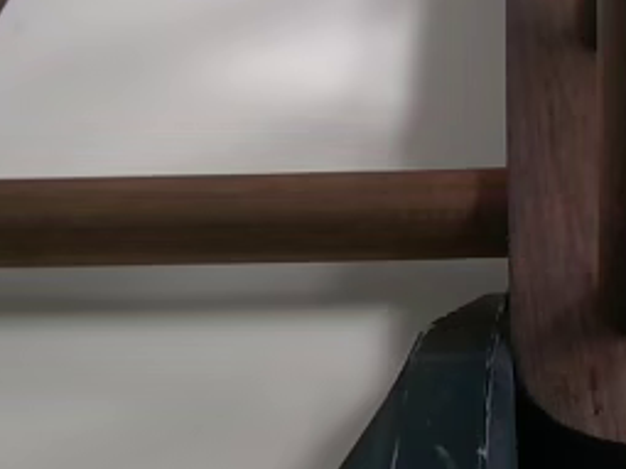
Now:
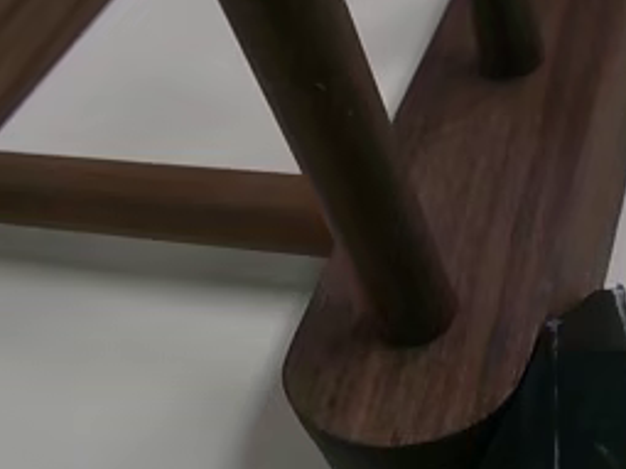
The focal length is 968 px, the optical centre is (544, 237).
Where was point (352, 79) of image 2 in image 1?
on the gripper
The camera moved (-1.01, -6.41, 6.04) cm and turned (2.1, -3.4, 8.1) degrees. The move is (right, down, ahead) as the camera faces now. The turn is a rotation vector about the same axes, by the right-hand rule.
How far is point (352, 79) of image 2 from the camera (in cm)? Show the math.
Match in image 1: it moves with the camera, so can't triangulate
Depth ~ 7.6 cm
